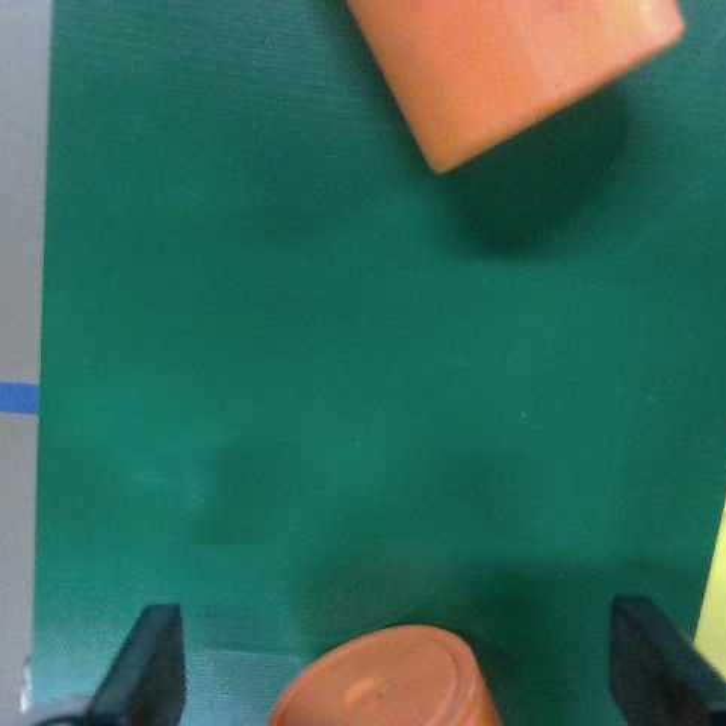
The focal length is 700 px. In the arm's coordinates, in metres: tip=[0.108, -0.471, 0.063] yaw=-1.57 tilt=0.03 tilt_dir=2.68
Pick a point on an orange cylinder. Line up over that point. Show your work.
Orange cylinder: pixel (477, 68)
Spot straight below the gripper: (392, 616)
Gap right in the image: about 0.013 m
Gap up in the image: about 0.110 m
Image right, in the arm's axes = (cos(yaw), sin(yaw)) = (cos(-1.57), sin(-1.57)) = (0.001, -1.000)
Image up, in the arm's axes = (-sin(yaw), cos(yaw)) = (1.000, 0.001)
Move = gap right * image right + gap up * image up = 0.013 * (0.001, -1.000) + 0.110 * (1.000, 0.001) = (0.110, -0.013) m
Target = tip + move = (0.108, -0.471) + (0.110, -0.013) = (0.218, -0.484) m
Distance to move = sqrt(0.110^2 + (-0.013)^2) = 0.111 m
Lined up before moving (within 0.02 m)? 0.111 >= 0.02, so no
